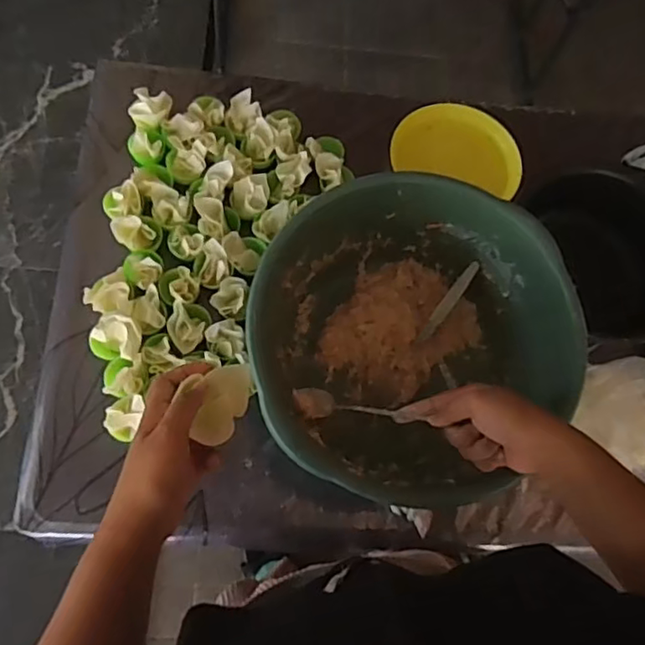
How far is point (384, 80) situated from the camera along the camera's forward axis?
5.898ft

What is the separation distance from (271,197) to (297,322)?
0.17 m

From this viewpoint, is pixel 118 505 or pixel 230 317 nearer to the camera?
pixel 118 505

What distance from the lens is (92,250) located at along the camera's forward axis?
2.457 ft

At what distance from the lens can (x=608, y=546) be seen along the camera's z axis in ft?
1.44

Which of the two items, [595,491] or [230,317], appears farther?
[230,317]

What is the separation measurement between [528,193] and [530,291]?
0.21m

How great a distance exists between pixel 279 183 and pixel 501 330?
33.0cm

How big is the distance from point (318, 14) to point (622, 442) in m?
1.57

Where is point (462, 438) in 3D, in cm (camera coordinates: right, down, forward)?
(12.6, 10.4, 53.6)

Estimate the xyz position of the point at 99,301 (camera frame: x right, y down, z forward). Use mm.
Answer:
(-253, -24, 675)

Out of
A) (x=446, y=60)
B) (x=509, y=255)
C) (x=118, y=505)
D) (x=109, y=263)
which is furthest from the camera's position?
(x=446, y=60)

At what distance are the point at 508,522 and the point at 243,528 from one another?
0.31 meters

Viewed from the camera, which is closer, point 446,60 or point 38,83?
point 38,83

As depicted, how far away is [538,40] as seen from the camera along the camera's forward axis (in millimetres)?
1809

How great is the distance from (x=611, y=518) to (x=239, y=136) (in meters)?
0.62

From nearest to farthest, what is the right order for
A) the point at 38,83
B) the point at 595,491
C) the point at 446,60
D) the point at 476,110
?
the point at 595,491 < the point at 476,110 < the point at 38,83 < the point at 446,60

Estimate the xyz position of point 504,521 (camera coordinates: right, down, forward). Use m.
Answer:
(0.213, 0.233, 0.698)

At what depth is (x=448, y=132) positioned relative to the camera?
2.779 ft

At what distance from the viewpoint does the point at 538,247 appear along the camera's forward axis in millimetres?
638

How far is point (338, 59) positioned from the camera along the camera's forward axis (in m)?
1.79

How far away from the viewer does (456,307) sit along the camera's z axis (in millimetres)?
749

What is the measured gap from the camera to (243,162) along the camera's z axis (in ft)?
2.50
